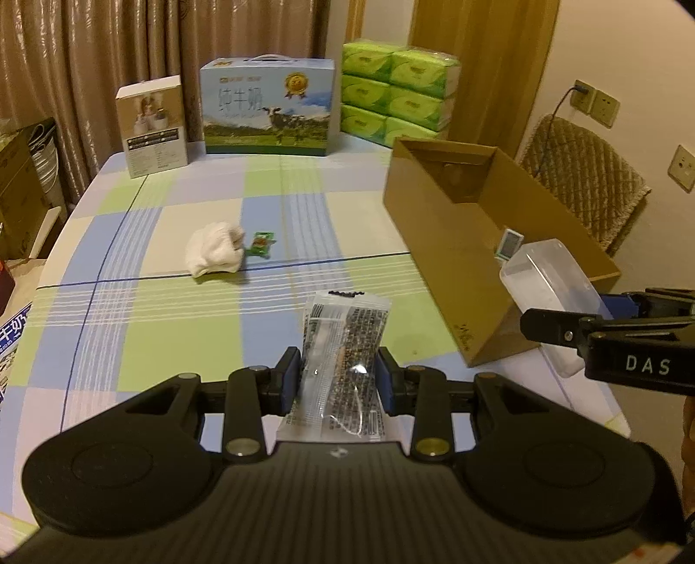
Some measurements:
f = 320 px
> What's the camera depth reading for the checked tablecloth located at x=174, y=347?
I'd say 33.3 cm.
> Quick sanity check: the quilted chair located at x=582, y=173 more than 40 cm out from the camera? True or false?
true
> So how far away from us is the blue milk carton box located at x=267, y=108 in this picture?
Close to 59.7 cm.
